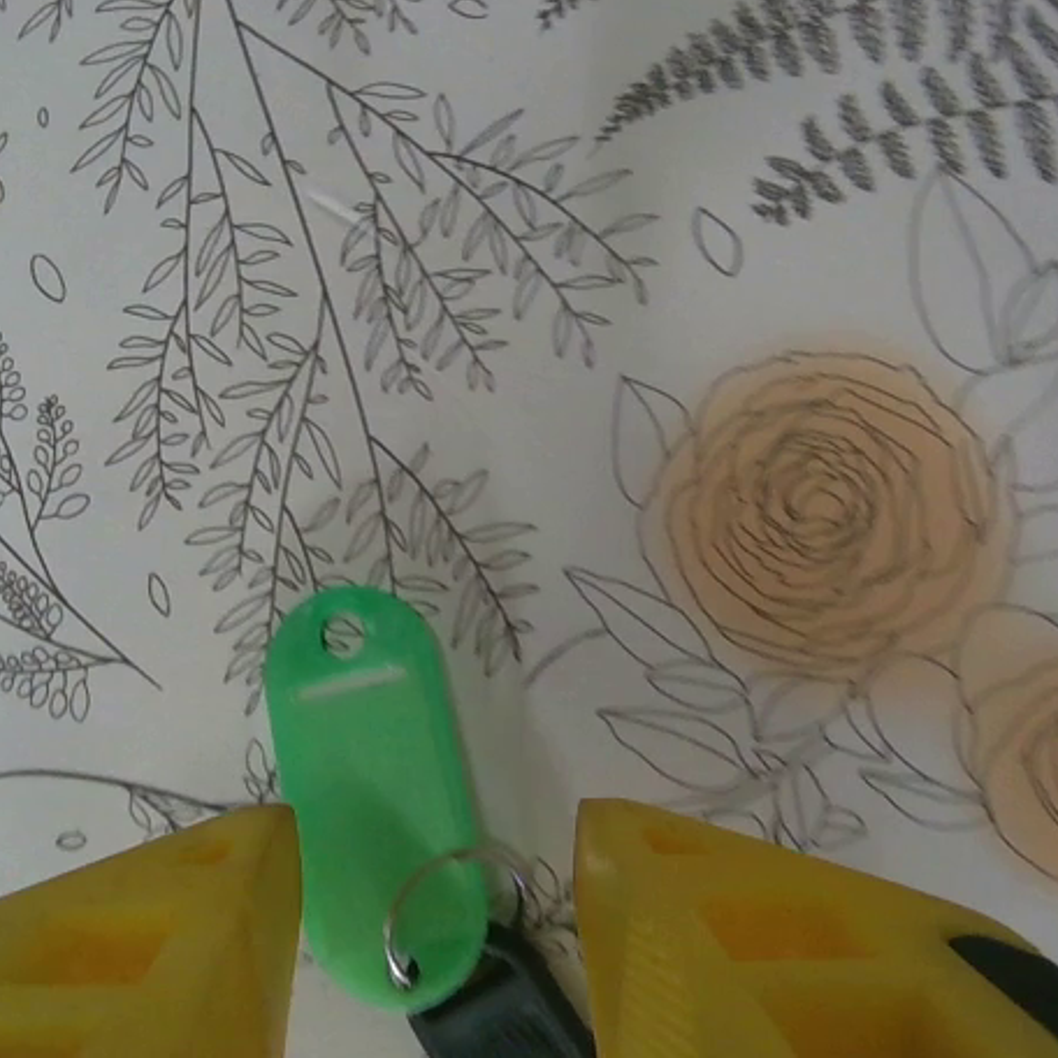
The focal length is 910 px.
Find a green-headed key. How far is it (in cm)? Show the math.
Location: (370, 757)
Edge pixels: (339, 588), (418, 1010)
Span in the image = sqrt((418 - 339)**2 + (1010 - 588)**2) = 429 px
True span ~ 4.9 cm
Distance from the camera = focal length * true span / span in the image = 910 * 4.9 / 429 = 10.4 cm
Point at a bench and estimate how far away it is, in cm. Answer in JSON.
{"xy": [838, 223], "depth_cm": 11.1}
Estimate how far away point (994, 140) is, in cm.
11.0
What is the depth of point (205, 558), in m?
0.118
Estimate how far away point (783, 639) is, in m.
0.107
